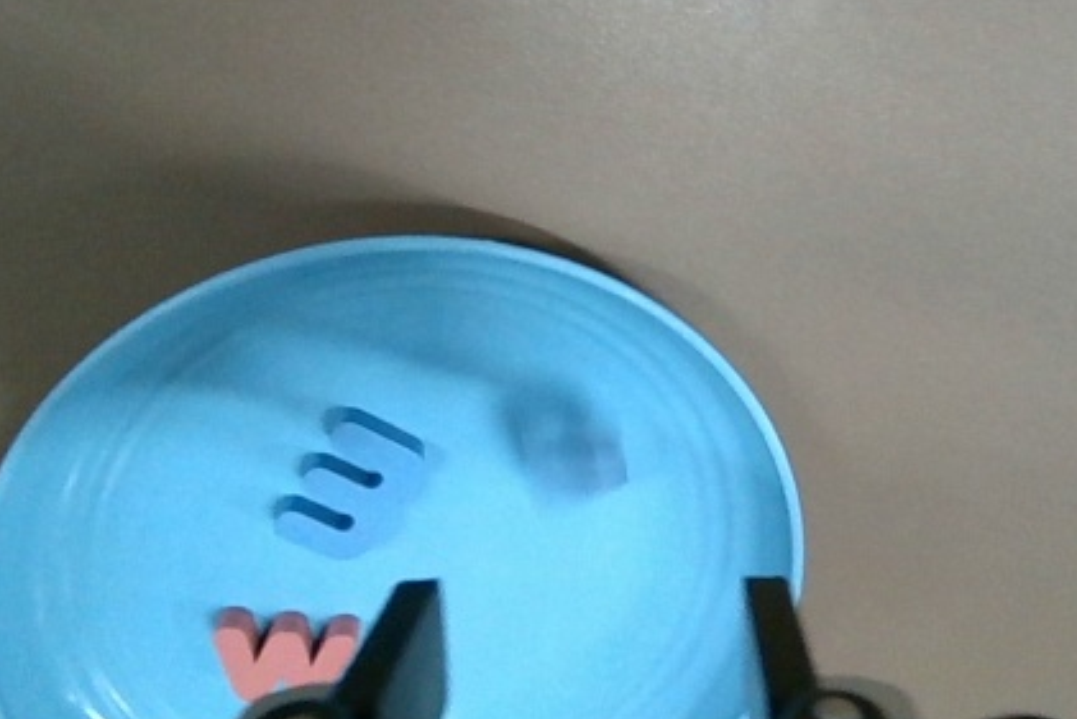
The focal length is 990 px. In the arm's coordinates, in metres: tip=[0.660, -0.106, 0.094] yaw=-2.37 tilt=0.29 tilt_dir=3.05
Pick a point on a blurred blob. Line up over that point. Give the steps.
Blurred blob: pixel (569, 441)
Where the gripper would land: (542, 388)
Offset right in the picture ≈ 0.006 m
Offset up in the picture ≈ -0.015 m
Picture right, in the arm's axes = (cos(yaw), sin(yaw)) = (cos(-2.37), sin(-2.37)) = (-0.717, -0.697)
Picture up, in the arm's axes = (-sin(yaw), cos(yaw)) = (0.697, -0.717)
Move = offset right * picture right + offset up * picture up = 0.006 * (-0.717, -0.697) + (-0.015) * (0.697, -0.717) = (-0.015, 0.007) m
New position = tip + move = (0.660, -0.106) + (-0.015, 0.007) = (0.645, -0.099) m
Length of the move = sqrt((-0.015)^2 + 0.007^2) = 0.017 m
Lined up before moving (within 0.02 m)? 0.017 < 0.02, so yes
